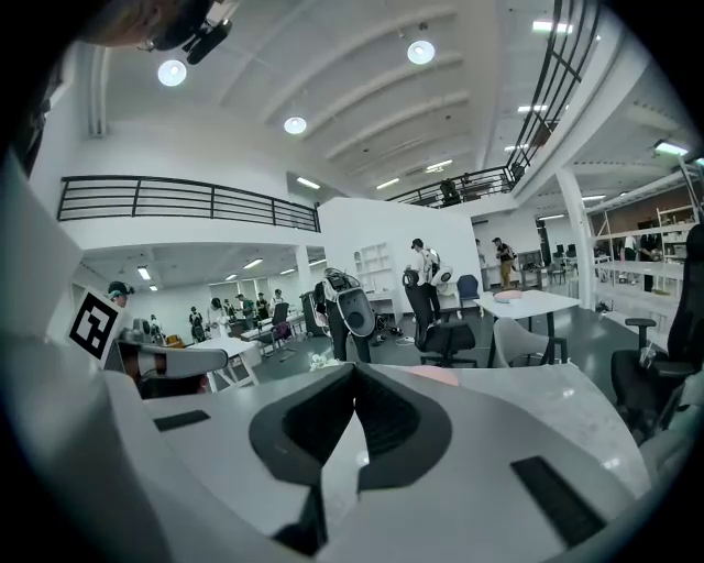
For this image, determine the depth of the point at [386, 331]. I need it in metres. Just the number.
3.212
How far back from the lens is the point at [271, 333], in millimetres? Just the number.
2625
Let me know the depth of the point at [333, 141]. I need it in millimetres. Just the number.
4940
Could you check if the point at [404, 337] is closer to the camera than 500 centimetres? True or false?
True.
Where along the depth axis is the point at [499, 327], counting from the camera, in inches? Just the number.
28.3
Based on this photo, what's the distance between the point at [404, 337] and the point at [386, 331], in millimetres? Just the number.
481
